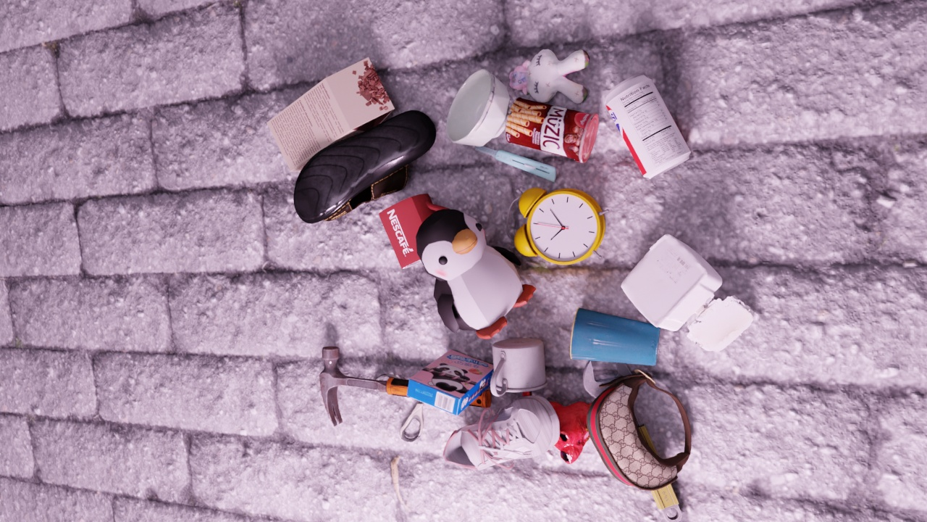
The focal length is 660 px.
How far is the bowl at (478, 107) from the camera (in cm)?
100.0
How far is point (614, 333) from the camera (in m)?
0.937
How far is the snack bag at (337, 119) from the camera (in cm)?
110.8
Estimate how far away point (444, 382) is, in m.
1.022
